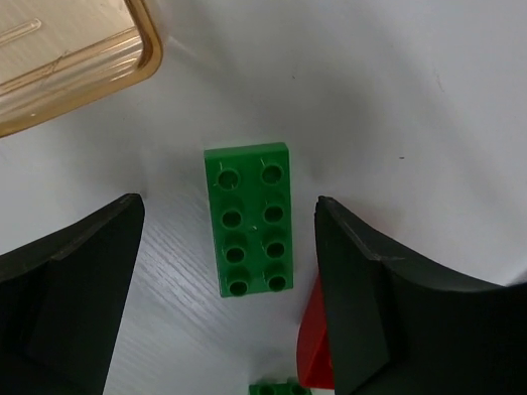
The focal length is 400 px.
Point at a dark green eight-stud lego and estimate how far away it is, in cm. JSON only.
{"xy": [249, 219], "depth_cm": 15.3}
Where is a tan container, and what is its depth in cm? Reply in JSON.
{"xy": [143, 45], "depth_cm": 13.7}
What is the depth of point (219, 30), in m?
0.14
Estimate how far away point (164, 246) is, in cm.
16.5
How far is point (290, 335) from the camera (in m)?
0.19
